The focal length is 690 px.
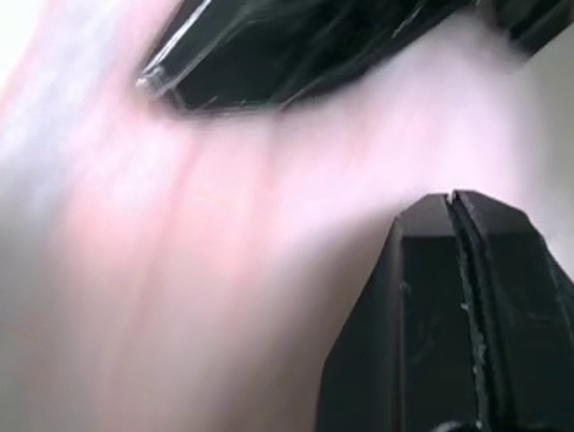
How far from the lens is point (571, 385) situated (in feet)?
0.19

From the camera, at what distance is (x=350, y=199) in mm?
108

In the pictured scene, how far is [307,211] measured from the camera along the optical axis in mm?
105

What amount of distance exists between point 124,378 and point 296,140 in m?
0.04

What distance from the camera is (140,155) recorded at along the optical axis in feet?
0.34

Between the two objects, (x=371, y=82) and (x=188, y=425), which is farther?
(x=371, y=82)

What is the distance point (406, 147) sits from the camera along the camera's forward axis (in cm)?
11.6

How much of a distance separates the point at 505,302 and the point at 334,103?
2.27 inches

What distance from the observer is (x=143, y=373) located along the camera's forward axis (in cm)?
8.7

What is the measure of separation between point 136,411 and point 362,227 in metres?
0.04

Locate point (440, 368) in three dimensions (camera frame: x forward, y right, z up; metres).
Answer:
(0.061, 0.014, -0.014)

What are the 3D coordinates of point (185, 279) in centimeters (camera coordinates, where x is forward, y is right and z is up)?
(9.5, -1.3, -0.8)

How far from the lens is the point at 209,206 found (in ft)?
0.33

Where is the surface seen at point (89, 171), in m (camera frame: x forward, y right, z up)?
(0.100, -0.027, 0.006)

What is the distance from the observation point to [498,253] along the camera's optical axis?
71mm

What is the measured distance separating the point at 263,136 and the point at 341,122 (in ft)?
0.05

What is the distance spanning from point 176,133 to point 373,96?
35mm

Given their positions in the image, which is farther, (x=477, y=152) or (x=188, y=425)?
(x=477, y=152)

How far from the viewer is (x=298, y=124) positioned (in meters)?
0.11
